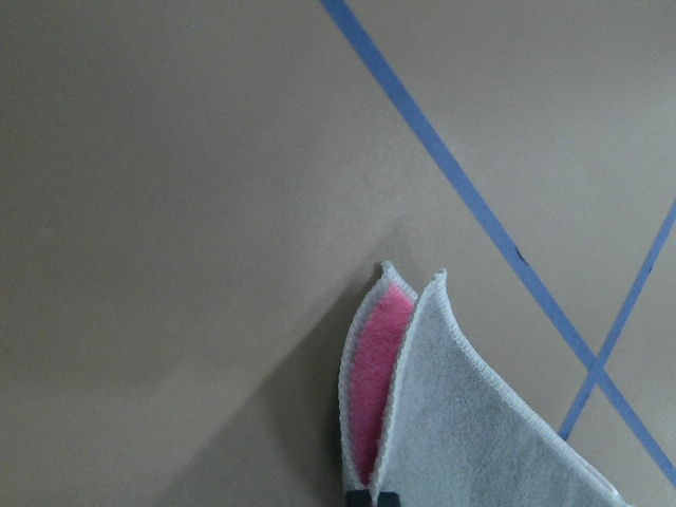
Roughly how far is pixel x=619, y=72 from pixel x=7, y=67 in the actual scene?
[a] 44.2 centimetres
[b] 22.5 centimetres
[c] 62.0 centimetres
[d] 31.6 centimetres
-> [d]
What's the depth to pixel x=409, y=123?
[a] 22.2 centimetres
[b] 47.9 centimetres
-> [a]
Which one is deeper in the image, pixel x=308, y=331 or pixel x=7, y=67?
[a] pixel x=7, y=67
[b] pixel x=308, y=331
-> [b]
the depth at pixel x=518, y=180?
[a] 25.7 centimetres
[b] 118.6 centimetres
[c] 55.3 centimetres
[d] 12.0 centimetres
-> [a]
When you look at this photo, can you tell me which of the two, pixel x=619, y=72 or pixel x=133, y=351, is positioned farther away from the camera that took it?
[a] pixel x=619, y=72
[b] pixel x=133, y=351
-> [a]
Range to pixel x=494, y=387?
[a] 22.7 centimetres
[b] 37.9 centimetres
-> [a]
Distance from pixel x=494, y=387 to pixel x=518, y=180?
[a] 5.4 centimetres
[b] 10.7 centimetres
[c] 2.8 centimetres
[d] 21.2 centimetres
-> [b]
Compute the norm of the vector from pixel x=133, y=351 to pixel x=308, y=331.
[a] 3.2 centimetres
[b] 6.7 centimetres
[c] 4.6 centimetres
-> [b]
